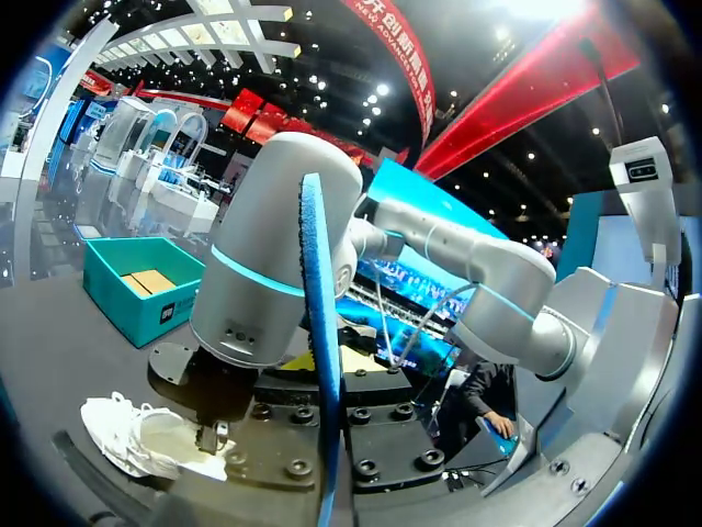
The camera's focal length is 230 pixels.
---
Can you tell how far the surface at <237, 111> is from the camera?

5.74 m

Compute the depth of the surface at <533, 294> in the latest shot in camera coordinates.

0.25 m

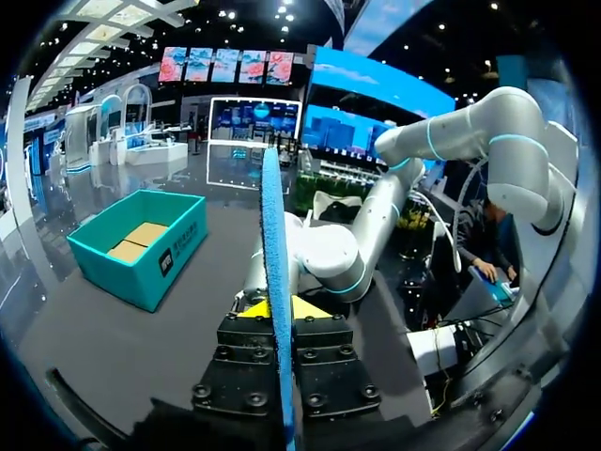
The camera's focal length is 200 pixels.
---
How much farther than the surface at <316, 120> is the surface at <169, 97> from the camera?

2.69 m

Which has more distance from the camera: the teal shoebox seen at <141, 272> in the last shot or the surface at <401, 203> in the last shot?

the surface at <401, 203> in the last shot

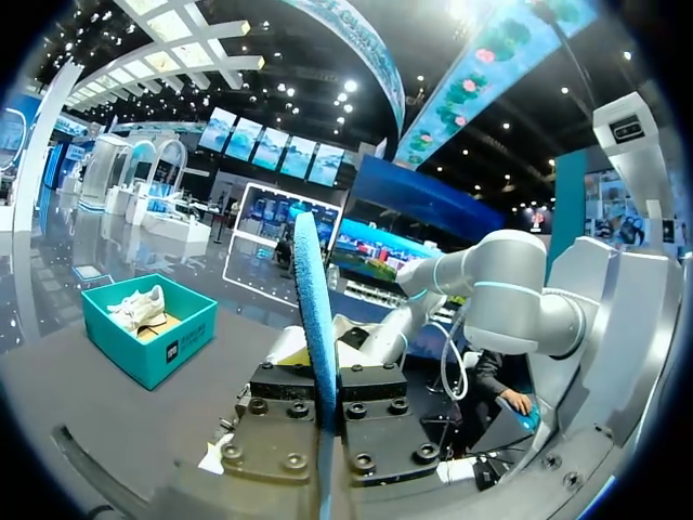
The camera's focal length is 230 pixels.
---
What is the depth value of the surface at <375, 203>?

2.32 m

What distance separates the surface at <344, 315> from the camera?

2.11 m

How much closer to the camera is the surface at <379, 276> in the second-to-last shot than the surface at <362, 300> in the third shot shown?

1.87 m

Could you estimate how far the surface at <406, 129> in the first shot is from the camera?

5.38 m

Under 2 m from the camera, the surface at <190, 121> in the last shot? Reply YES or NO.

NO

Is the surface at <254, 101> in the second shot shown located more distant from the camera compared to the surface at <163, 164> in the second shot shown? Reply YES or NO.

YES

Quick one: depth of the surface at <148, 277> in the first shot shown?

0.61 m

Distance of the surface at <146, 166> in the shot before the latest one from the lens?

3.82 m

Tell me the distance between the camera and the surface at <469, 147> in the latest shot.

4.33 m

